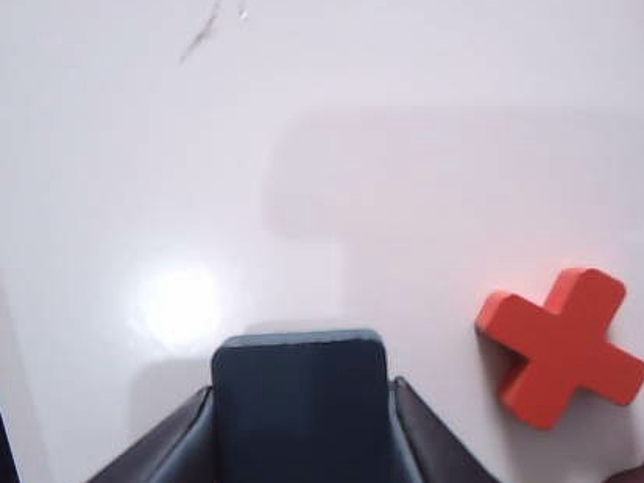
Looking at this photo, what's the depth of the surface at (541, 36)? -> 157 millimeters.
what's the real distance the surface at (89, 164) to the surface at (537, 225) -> 101 millimeters.
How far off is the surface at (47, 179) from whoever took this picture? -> 160 millimeters.
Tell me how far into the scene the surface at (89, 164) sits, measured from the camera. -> 160 millimeters.
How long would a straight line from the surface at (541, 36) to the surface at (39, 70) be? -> 110 millimeters.
